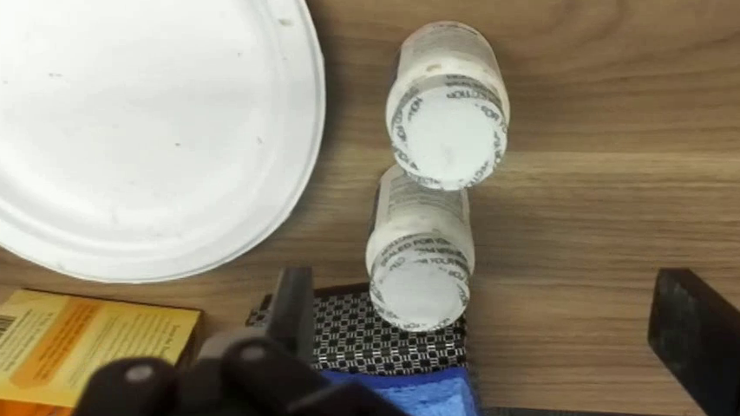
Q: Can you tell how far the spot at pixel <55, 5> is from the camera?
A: Somewhere near 29.2 cm.
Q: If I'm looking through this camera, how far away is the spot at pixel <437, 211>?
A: Roughly 26.5 cm from the viewpoint.
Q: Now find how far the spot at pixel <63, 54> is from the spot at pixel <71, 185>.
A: It comes to 7.1 cm.
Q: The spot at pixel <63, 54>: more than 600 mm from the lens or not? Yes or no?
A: no
